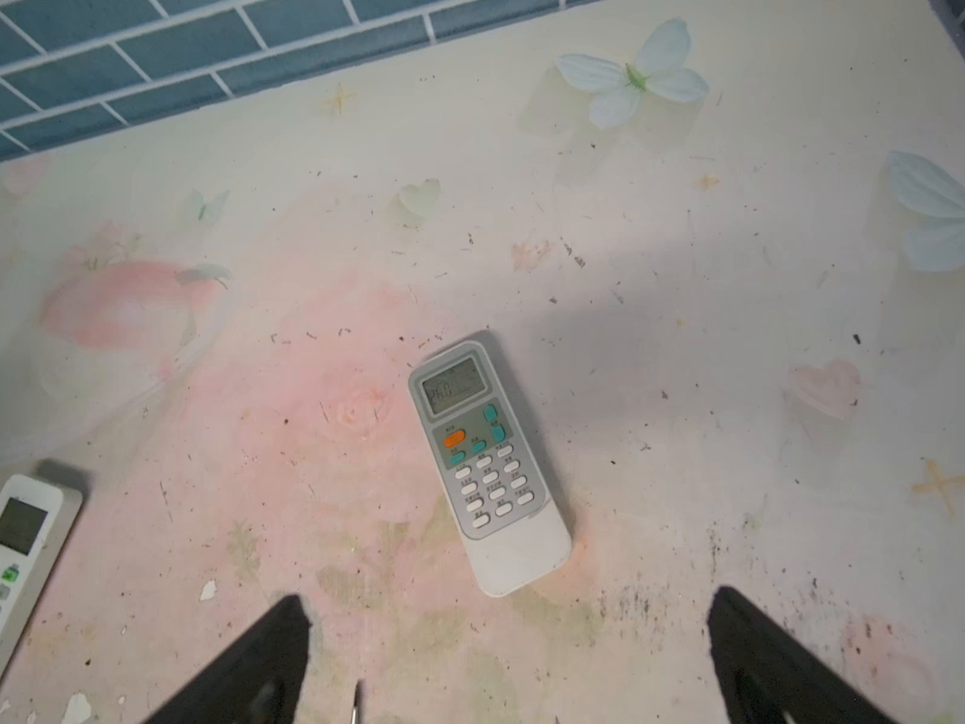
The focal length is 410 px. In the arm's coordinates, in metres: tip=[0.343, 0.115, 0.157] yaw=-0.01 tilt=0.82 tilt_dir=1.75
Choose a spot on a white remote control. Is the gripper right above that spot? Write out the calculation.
White remote control: at (514, 534)
Going straight down, the gripper lands at: (546, 565)
Offset right in the image ~ -0.016 m
Offset up in the image ~ 0.015 m
Image right, in the arm's axes = (cos(yaw), sin(yaw)) = (cos(-0.01), sin(-0.01)) = (1.000, -0.010)
Image up, in the arm's axes = (-sin(yaw), cos(yaw)) = (0.010, 1.000)
Move = offset right * image right + offset up * image up = -0.016 * (1.000, -0.010) + 0.015 * (0.010, 1.000) = (-0.016, 0.015) m
Goal = tip + move = (0.343, 0.115) + (-0.016, 0.015) = (0.327, 0.130) m
Distance to move = sqrt((-0.016)**2 + 0.015**2) = 0.022 m
Lined up (within 0.02 m)? 0.022 >= 0.02, so no
